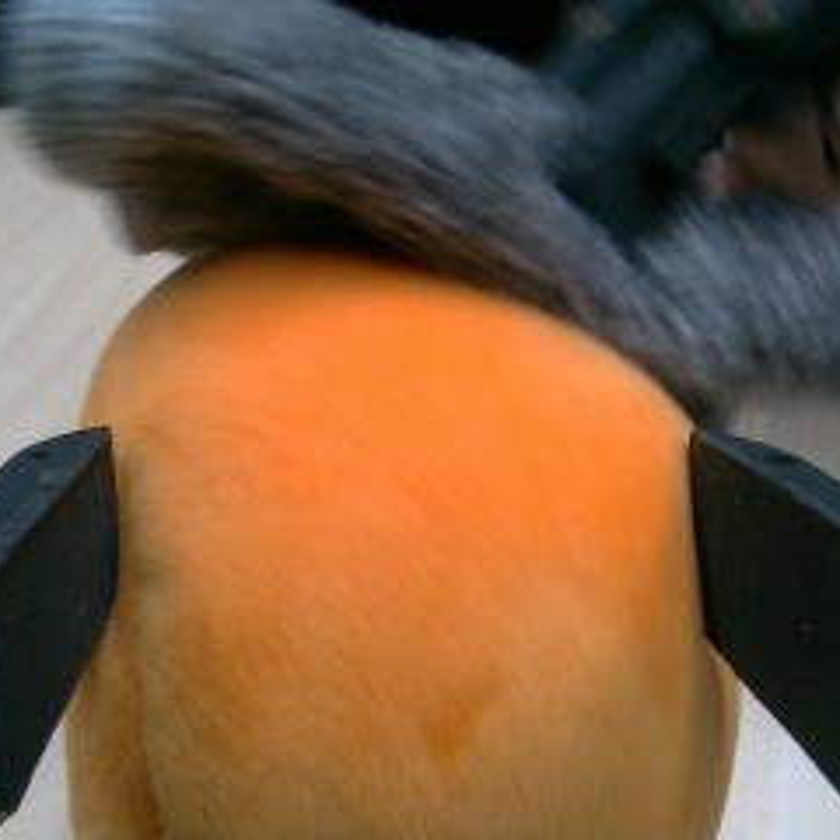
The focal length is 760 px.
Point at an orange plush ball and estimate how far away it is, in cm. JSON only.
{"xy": [407, 659], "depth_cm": 8.9}
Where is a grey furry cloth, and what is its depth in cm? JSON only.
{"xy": [271, 120], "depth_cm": 9.0}
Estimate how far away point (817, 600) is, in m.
0.071
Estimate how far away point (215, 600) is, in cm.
8.3
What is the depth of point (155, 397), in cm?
9.5
